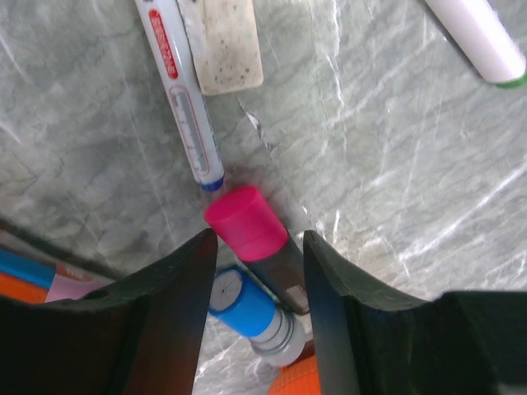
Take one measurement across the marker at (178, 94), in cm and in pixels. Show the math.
Actual span ≈ 1.0 cm
Opposite edges: (168, 98), (198, 87)
Span in pixels = √((198 - 168)² + (98 - 87)²) = 32 px
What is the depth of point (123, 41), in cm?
9.9
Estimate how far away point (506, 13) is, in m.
0.109
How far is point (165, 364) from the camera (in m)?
0.081
